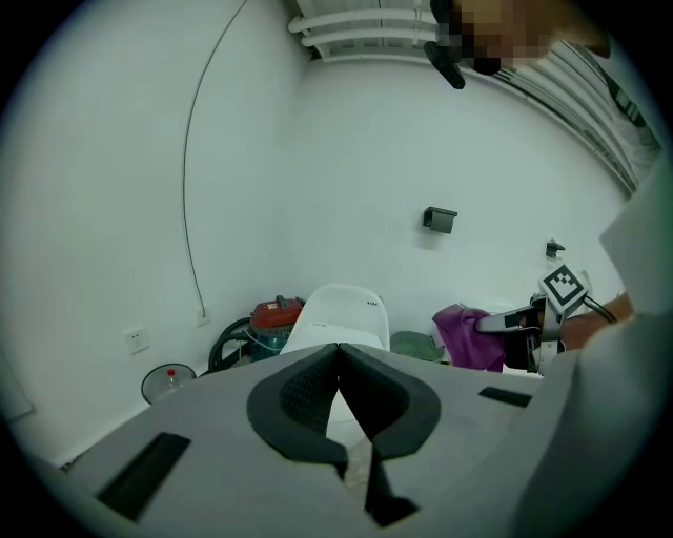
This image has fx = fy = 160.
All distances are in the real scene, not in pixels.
Q: I'd like to know the distance between the spot at (382, 135) and the spot at (394, 274).
A: 0.988 meters
Q: Which object lies further away from the lens, the spot at (294, 191) or the spot at (239, 163)?
A: the spot at (294, 191)
Q: Distance between the spot at (239, 163) and the spot at (422, 312) please
A: 1.460 meters
Q: How far does the spot at (382, 135) lie from the point of view of this shot?
A: 0.905 meters
Q: Looking at this photo, what's the depth of the spot at (422, 312)?
A: 1.001 meters
Q: How far off is the spot at (240, 229) from whoever took this picture?
A: 0.829 meters
